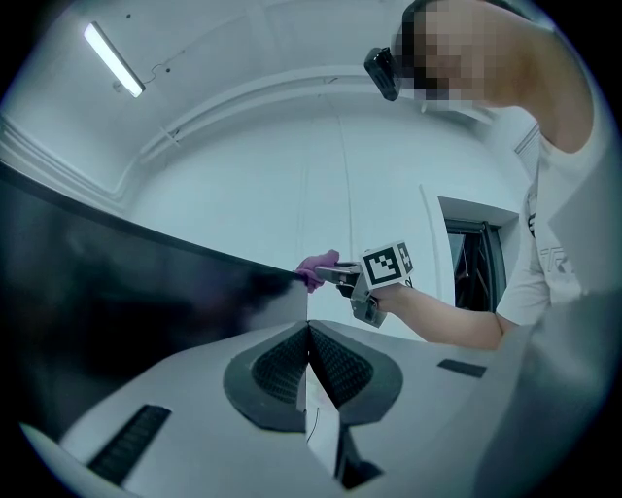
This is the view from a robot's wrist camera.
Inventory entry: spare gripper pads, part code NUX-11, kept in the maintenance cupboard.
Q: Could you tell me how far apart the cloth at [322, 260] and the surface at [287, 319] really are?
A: 16.3 cm
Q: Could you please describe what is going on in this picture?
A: A person in a white shirt, whose face is blurred out, is using a hand-held gripper to hold something purple and soft against the edge of a large dark panel. The room has plain white walls and a lit ceiling. The dark jaws of the gripper carrying the camera are visible at the bottom.
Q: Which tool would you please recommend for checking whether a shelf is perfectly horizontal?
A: A spirit level
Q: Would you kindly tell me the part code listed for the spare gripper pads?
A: NUX-11
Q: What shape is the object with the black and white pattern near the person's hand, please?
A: It is shaped like a cube.
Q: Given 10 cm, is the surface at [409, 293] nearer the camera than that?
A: No
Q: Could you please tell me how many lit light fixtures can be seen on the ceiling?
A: There is one lit light fixture.
